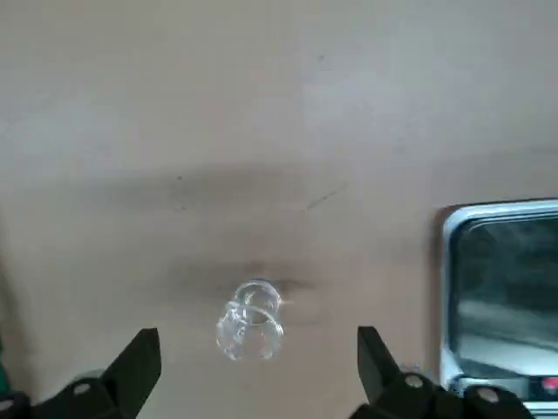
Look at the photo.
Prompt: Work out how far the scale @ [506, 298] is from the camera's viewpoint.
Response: Measured from the camera, the scale is 27.2 centimeters away.

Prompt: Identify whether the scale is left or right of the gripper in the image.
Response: Aligning the TCP with the scale requires a shift to the right.

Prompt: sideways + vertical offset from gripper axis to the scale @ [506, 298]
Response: To center the scale @ [506, 298] on the tool axis, the gripper moves 19.2 centimeters to the right and 2.9 centimeters down.

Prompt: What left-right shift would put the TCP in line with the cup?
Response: The side-to-side move that centers the gripper on the cup is 1.9 centimeters to the left.

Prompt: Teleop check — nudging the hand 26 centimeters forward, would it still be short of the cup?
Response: No

